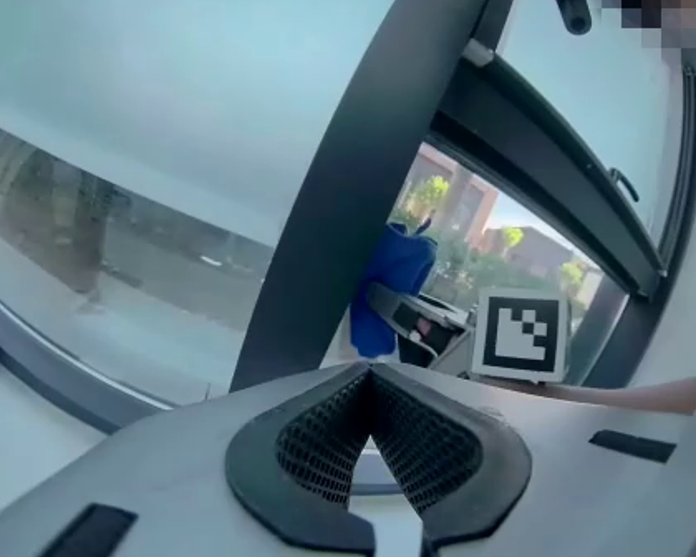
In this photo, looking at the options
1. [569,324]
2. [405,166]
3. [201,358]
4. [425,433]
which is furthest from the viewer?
[201,358]

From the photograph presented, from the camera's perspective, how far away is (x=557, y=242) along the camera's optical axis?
1.390 ft

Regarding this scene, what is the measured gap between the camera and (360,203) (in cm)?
19.6

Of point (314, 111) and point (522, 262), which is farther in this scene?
point (522, 262)

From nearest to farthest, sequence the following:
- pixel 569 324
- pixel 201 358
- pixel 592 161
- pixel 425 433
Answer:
1. pixel 425 433
2. pixel 569 324
3. pixel 592 161
4. pixel 201 358

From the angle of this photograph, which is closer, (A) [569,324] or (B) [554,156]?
(A) [569,324]

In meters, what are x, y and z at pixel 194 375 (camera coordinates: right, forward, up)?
(-0.262, 0.393, -0.172)

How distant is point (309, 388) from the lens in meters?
0.092

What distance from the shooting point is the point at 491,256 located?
0.412m

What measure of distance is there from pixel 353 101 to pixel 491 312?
19.2cm

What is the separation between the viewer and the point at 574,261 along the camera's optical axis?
1.488 feet

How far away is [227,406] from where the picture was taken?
0.256 feet

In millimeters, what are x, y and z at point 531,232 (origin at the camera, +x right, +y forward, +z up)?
(350, 405, 79)

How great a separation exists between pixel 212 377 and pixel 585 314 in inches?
35.67

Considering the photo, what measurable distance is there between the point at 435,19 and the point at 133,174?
38.8cm

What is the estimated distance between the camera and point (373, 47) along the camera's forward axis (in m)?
0.150

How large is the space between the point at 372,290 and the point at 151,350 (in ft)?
1.278

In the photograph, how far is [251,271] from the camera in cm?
33.2

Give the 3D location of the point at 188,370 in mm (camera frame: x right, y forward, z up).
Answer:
(-271, 388, -162)

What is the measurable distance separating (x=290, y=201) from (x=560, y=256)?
0.557 metres

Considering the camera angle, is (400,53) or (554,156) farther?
(554,156)

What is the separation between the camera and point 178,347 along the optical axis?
0.369 metres

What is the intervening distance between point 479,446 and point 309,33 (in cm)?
36.7
